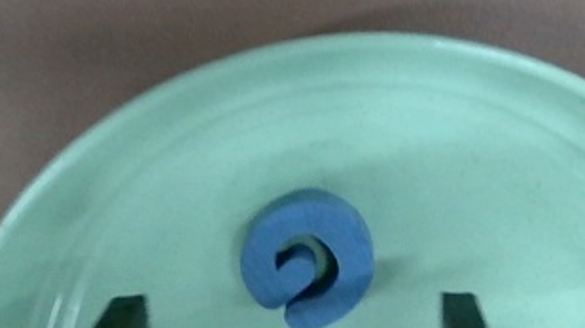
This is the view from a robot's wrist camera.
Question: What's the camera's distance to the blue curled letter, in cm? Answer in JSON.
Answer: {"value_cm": 17.5}

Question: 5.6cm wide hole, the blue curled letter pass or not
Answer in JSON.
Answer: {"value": true}

